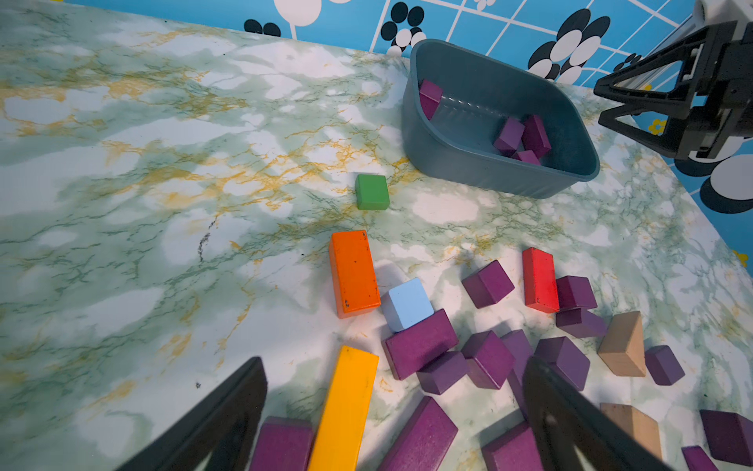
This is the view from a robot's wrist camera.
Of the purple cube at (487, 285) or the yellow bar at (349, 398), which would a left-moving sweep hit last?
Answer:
the yellow bar
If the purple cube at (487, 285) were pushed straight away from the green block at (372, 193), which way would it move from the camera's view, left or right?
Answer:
right
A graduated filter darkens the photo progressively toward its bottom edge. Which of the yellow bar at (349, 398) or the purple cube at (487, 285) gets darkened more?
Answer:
the yellow bar
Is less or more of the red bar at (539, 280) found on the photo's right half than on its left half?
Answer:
more
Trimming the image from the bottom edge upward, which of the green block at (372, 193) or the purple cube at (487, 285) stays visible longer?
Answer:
the green block
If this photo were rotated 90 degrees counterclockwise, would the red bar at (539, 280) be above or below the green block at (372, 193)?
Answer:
above
